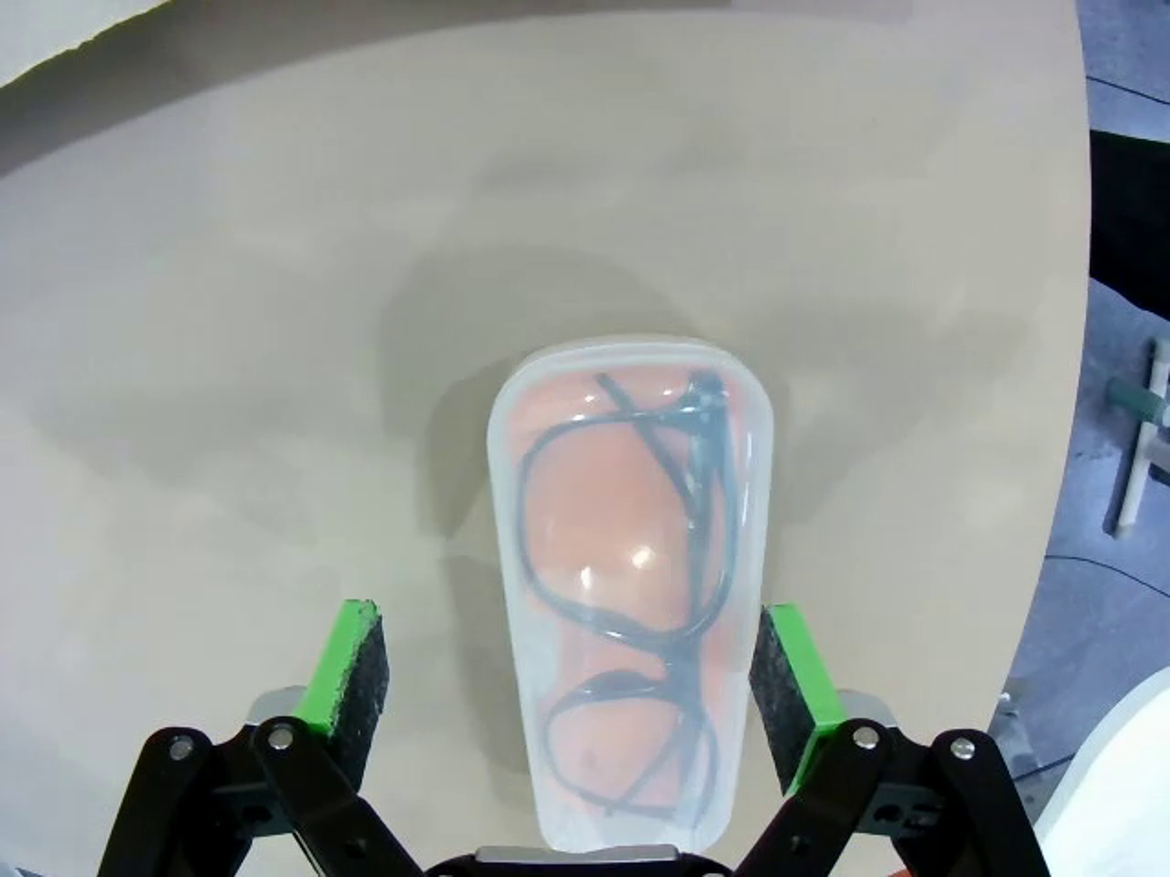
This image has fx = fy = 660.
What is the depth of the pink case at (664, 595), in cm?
17.7
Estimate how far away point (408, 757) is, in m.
0.20
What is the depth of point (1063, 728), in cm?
141.4
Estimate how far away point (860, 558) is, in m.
0.18
